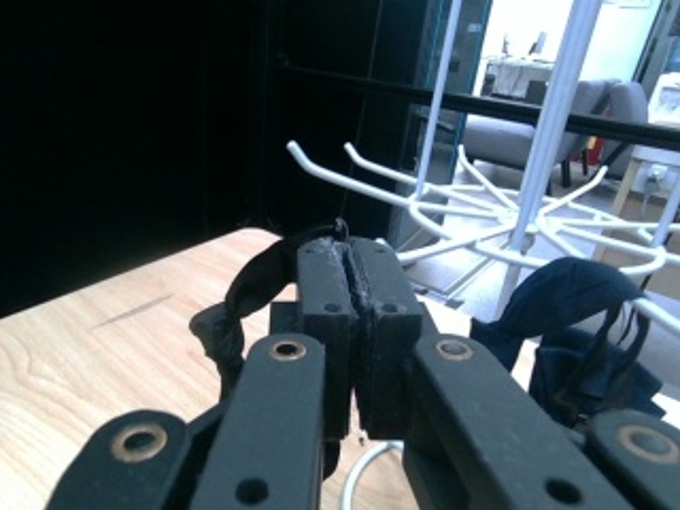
Please report the distance between the lens and the point at 262,166. A rough figure will do.
Answer:
Approx. 1481 mm.
Are the camera and the point at 462,79 separated by more than 1000 mm? Reply YES or NO.
Answer:
YES.
is the point at 353,56 closer than 800 mm to the camera
Reply YES or NO.
Answer:
NO.
the depth at the point at 126,185? A rough figure will do.
Answer:
Approx. 1167 mm.
Would you say the point at 151,298 lies more than 680 mm from where the camera is? Reply YES or NO.
Answer:
NO.
what depth is the point at 149,315 at
A rough figure will do.
Answer:
Approx. 443 mm.
